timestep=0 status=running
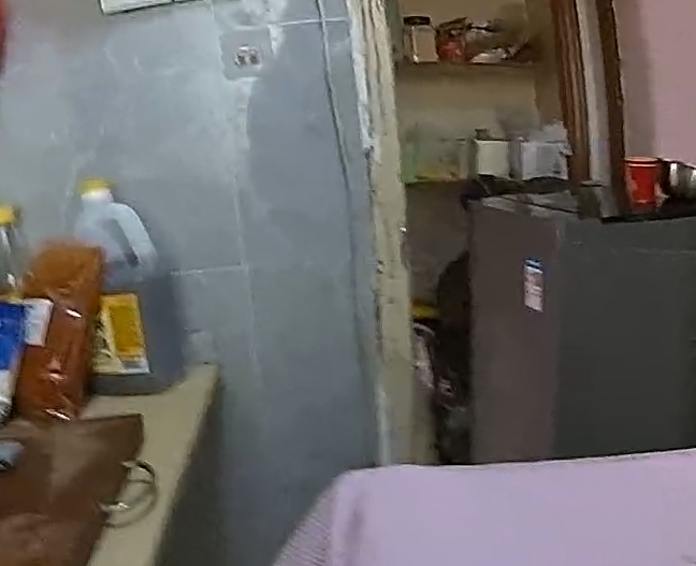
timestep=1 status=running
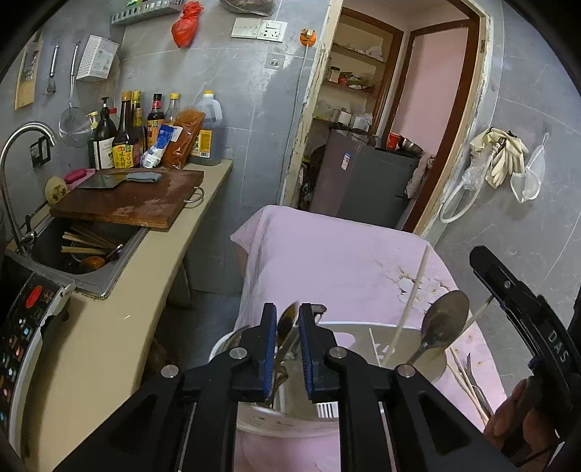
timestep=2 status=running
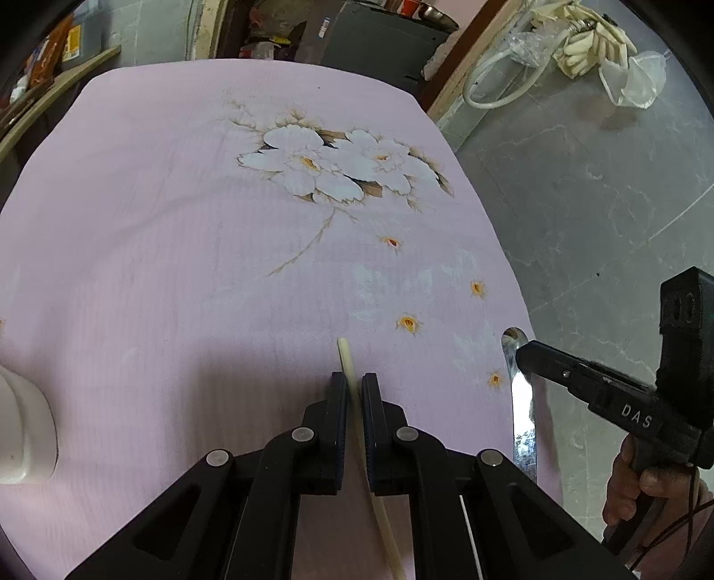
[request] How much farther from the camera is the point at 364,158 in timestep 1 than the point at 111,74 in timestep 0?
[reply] 13.8 in
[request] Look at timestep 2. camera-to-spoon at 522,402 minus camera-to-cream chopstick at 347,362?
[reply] ~1.3 in
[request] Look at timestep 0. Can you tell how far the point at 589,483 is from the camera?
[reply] ~18.9 in
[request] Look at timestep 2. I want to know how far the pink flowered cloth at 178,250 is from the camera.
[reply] ~4.7 in
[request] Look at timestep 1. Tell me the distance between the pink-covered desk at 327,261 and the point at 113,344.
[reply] ~14.5 in
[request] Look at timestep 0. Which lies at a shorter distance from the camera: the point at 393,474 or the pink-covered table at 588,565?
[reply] The pink-covered table at 588,565
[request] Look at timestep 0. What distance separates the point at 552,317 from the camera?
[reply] ~49.0 in
